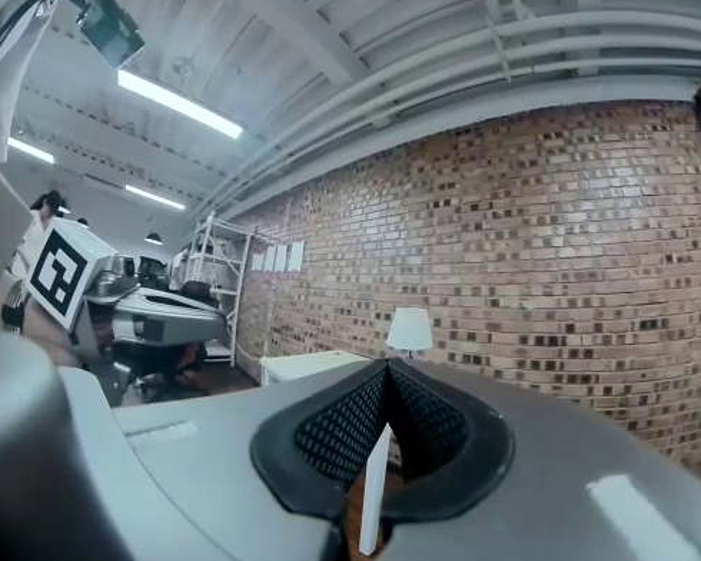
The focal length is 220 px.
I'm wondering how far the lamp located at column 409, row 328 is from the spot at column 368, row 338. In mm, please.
581
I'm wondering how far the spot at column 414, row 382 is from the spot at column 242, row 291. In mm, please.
3228
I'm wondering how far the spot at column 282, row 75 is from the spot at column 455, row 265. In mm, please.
2210
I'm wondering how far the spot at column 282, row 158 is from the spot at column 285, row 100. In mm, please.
635
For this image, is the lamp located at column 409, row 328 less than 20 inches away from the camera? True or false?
False.
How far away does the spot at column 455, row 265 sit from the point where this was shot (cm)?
110.9
